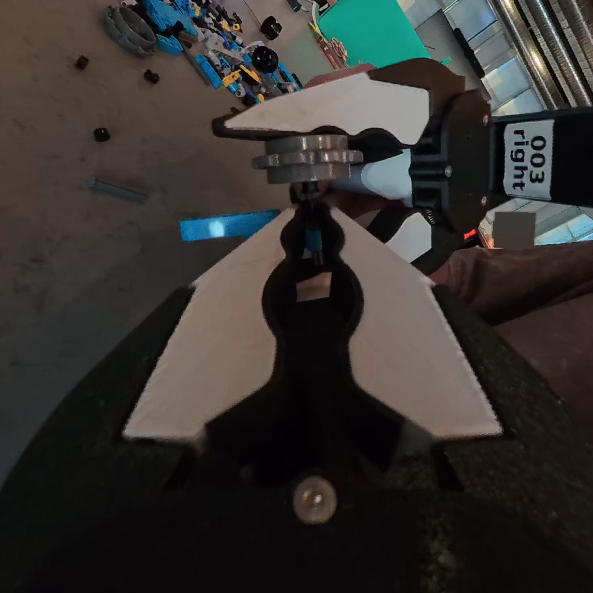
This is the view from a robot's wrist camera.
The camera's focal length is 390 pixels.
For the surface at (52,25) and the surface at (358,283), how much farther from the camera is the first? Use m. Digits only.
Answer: 0.127
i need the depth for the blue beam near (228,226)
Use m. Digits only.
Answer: 0.137
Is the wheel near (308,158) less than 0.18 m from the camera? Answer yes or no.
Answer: Yes
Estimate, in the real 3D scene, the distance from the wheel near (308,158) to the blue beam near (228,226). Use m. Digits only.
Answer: 0.037
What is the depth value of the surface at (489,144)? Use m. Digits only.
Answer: 0.197
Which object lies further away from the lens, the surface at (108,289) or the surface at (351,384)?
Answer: surface at (108,289)
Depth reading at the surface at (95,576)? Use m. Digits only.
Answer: 0.051
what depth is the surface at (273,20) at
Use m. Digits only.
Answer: 0.588
